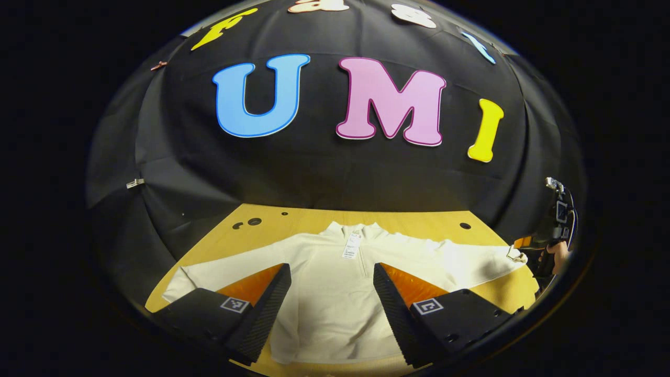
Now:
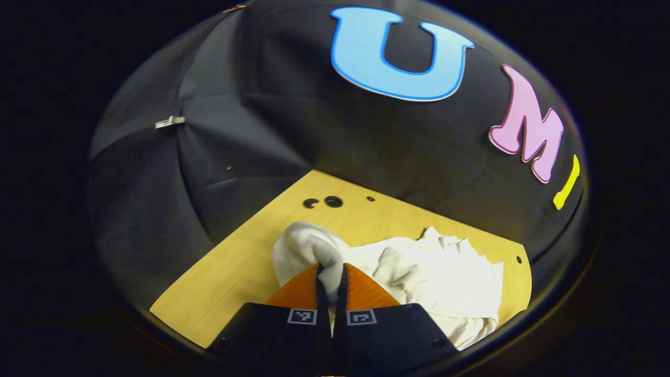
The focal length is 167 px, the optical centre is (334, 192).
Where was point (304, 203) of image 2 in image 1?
[233, 227]
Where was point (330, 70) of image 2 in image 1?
[220, 129]
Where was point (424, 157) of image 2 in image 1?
[302, 169]
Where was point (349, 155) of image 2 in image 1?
[255, 185]
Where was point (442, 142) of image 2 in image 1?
[307, 154]
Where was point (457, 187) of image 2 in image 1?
[343, 183]
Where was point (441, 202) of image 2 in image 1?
[340, 199]
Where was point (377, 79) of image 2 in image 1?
[246, 127]
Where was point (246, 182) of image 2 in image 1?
[198, 222]
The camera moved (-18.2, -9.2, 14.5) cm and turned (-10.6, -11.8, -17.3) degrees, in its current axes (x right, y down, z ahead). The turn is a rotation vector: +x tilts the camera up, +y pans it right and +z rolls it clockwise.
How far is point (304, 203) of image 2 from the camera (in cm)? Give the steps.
Match in image 1: (233, 227)
Lens distortion: too large to triangulate
Depth ≈ 44.2 cm
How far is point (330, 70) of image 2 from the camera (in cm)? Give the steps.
Match in image 1: (220, 129)
Lens distortion: too large to triangulate
Depth ≈ 29.5 cm
